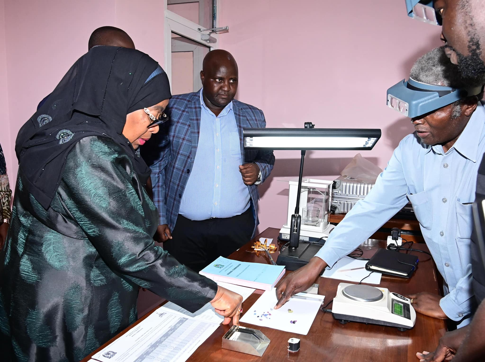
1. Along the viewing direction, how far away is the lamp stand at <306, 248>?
2.04 m.
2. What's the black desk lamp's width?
0.50 m.
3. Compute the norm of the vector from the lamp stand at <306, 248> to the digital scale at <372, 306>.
0.51 m.
